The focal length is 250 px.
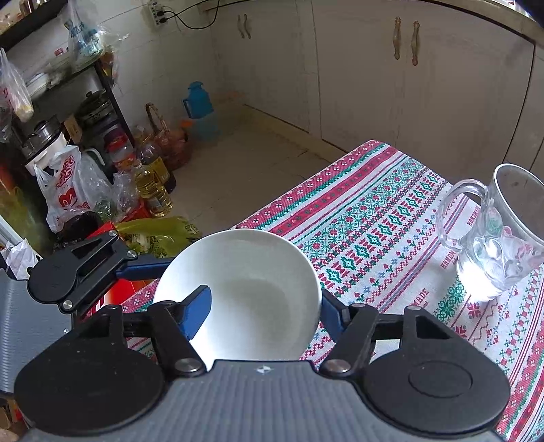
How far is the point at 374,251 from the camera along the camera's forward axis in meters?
0.213

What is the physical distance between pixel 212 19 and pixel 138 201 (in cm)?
112.2

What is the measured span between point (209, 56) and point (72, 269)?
62.68 inches

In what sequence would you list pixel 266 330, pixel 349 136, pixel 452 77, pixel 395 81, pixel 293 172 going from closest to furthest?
pixel 266 330, pixel 452 77, pixel 395 81, pixel 349 136, pixel 293 172

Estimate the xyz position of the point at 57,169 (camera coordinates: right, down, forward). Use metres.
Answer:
(-0.843, -0.265, 0.760)

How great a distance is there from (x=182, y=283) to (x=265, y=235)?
0.064 metres

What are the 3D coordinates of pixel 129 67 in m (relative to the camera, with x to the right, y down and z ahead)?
(-0.751, -0.933, 1.040)

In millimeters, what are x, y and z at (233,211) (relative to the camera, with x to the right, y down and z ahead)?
(-125, -93, 1062)

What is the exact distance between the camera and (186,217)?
3.550ft

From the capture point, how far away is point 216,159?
1.305m

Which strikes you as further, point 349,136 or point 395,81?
point 349,136

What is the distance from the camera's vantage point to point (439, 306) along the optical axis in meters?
0.168

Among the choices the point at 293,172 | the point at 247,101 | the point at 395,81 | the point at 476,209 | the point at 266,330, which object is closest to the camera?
the point at 266,330

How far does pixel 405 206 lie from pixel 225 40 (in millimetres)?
1457

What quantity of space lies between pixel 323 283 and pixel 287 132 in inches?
48.24

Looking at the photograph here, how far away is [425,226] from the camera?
217 millimetres

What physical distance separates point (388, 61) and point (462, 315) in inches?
30.17

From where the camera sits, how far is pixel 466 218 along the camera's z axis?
211 mm

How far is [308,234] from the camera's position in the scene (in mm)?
236

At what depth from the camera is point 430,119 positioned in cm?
59.0

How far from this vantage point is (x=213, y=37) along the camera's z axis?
118.2 cm

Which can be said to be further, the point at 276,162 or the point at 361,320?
the point at 276,162

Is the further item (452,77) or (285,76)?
(285,76)
